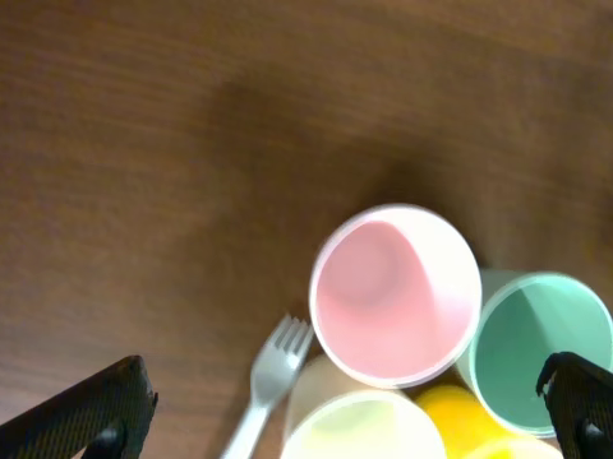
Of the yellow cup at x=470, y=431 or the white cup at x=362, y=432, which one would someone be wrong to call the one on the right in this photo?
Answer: The white cup.
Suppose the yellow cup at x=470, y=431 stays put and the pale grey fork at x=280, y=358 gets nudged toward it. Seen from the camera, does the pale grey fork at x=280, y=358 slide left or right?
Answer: Right.
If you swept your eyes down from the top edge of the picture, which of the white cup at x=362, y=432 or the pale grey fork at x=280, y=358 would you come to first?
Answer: The pale grey fork.
